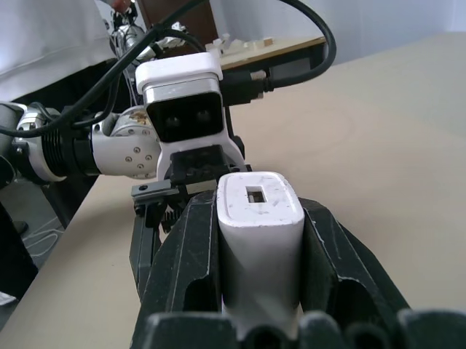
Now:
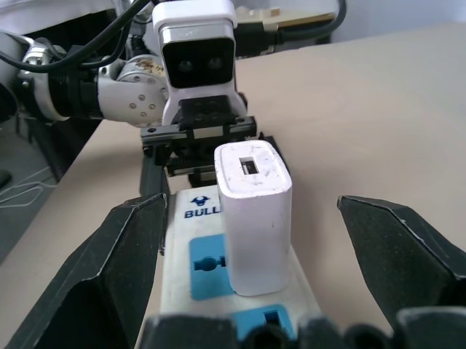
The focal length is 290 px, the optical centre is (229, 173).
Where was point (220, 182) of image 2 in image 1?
moved
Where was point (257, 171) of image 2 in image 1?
moved
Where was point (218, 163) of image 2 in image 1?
moved
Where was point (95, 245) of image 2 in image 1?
on the gripper
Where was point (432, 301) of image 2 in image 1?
on the gripper
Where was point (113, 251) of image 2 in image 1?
on the gripper
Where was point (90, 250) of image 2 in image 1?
on the gripper
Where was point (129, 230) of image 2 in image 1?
on the gripper
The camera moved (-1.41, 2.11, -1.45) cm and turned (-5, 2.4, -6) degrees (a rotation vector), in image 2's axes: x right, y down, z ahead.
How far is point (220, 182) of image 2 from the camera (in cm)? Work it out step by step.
In image 1: it moved, so can't triangulate
Depth by eye: about 9.9 cm
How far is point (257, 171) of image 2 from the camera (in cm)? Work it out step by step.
In image 1: it moved, so can't triangulate
Depth by eye: about 10.4 cm
